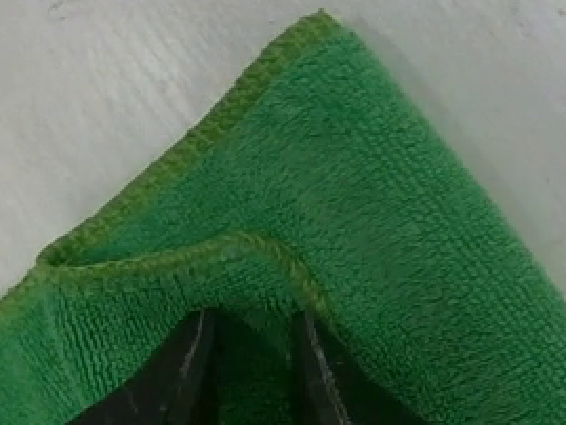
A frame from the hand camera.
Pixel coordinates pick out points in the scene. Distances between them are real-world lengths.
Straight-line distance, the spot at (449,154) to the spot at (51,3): eighty-two millimetres.
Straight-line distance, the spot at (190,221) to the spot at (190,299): fifteen millimetres.
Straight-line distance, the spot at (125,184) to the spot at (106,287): twenty millimetres.
